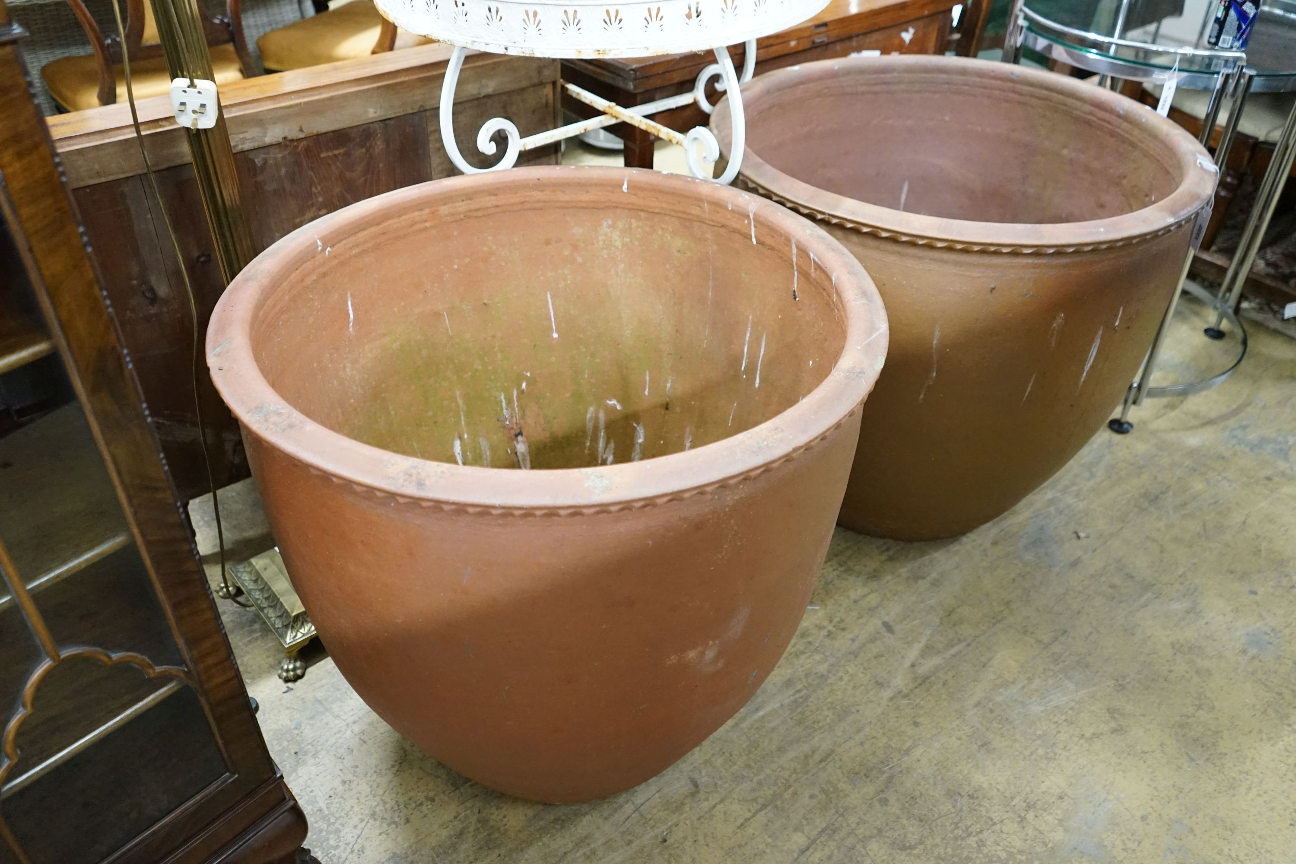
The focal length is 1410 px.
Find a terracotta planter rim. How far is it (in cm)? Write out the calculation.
Location: (559, 482)
Opposite edges: (211, 368), (880, 368)
Size in the image = 880 - 211 = 669 px
Actual size ~ 64.9 cm
Depth = focal length * actual size / size in the image = 1410 * 64.9 / 669 = 136.8 cm
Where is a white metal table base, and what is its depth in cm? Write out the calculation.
Location: (616, 114)
Opposite edges: (442, 127), (743, 114)
Size in the image = sqrt((743 - 442)**2 + (127 - 114)**2) = 301 px
Actual size ~ 39.3 cm
Depth = focal length * actual size / size in the image = 1410 * 39.3 / 301 = 184.1 cm
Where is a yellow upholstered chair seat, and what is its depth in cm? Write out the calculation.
Location: (144, 77)
Opposite edges: (46, 84), (237, 66)
Size in the image = sqrt((237 - 46)**2 + (84 - 66)**2) = 192 px
Actual size ~ 35.5 cm
Depth = focal length * actual size / size in the image = 1410 * 35.5 / 192 = 260.7 cm
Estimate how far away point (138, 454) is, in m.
1.328
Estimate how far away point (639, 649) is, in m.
1.436
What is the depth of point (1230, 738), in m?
1.896
